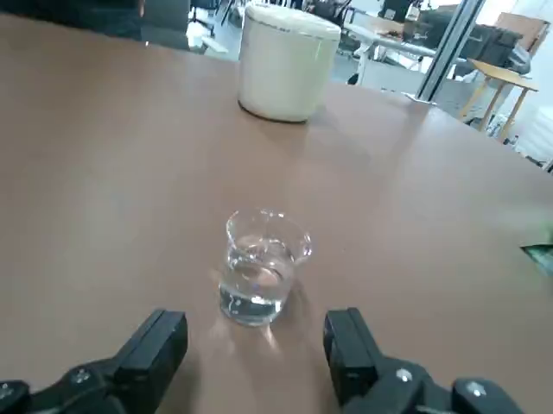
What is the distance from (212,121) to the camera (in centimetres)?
44.7

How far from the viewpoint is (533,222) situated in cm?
43.0

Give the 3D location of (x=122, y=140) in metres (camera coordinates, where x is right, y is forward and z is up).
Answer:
(-0.166, 0.352, 0.075)

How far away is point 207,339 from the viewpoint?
19.4cm

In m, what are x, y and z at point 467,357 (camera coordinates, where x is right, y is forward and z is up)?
(0.130, 0.228, -0.102)

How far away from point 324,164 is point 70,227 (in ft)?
0.936

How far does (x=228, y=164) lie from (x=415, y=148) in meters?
0.339

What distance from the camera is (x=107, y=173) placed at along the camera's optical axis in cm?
29.9

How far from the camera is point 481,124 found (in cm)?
305.8

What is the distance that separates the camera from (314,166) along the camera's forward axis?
0.409m

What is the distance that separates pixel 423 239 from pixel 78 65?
0.533 m

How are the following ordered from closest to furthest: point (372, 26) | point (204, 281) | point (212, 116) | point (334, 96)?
point (204, 281), point (212, 116), point (334, 96), point (372, 26)

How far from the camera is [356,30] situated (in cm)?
246.7

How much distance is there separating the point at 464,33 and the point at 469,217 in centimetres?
62.1

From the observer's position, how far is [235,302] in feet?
0.665

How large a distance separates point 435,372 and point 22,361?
0.767 feet

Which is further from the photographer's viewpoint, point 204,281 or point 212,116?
point 212,116

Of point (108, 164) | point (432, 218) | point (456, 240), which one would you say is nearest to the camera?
point (108, 164)

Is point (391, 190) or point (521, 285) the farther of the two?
point (391, 190)

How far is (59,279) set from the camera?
0.203 m

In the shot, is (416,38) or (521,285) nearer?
(521,285)

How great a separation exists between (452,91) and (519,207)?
2834mm

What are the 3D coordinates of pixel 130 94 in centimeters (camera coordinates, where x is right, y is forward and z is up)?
(-20.4, 45.4, 15.9)
